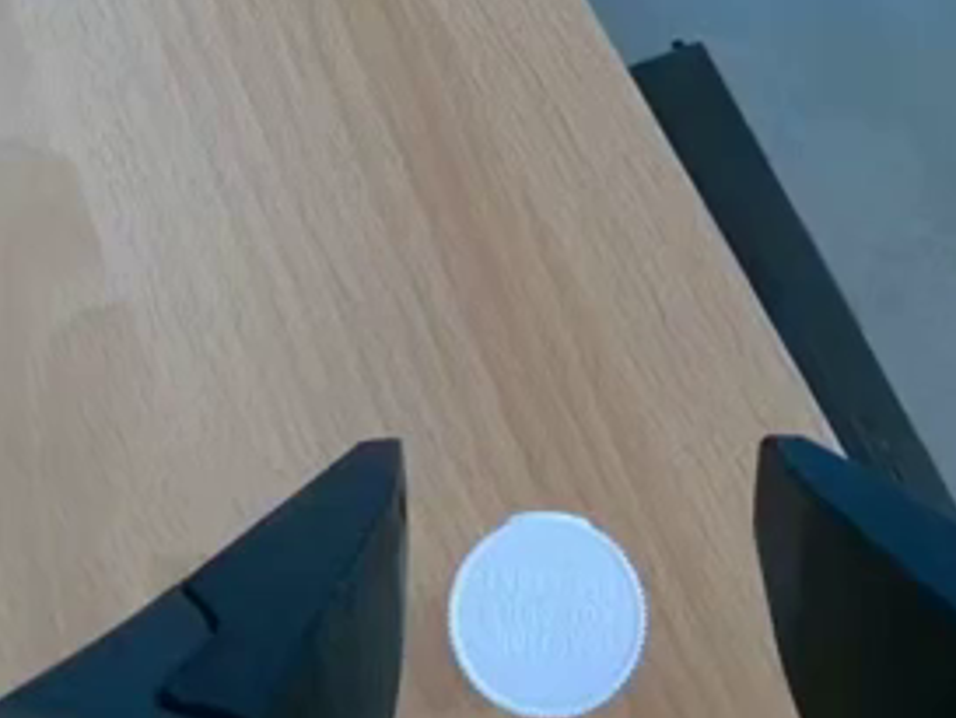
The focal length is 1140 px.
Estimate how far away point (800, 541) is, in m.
0.095
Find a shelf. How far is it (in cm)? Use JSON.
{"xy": [50, 215], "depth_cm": 23.0}
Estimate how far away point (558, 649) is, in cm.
14.7
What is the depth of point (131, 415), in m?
0.217
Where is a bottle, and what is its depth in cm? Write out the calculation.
Pixel: (551, 618)
Edges: (449, 616), (649, 616)
Span in the image = 649 - 449 = 200 px
Physical span ≈ 2.6 cm
Depth = focal length · physical span / span in the image = 1140 · 2.6 / 200 = 14.8 cm
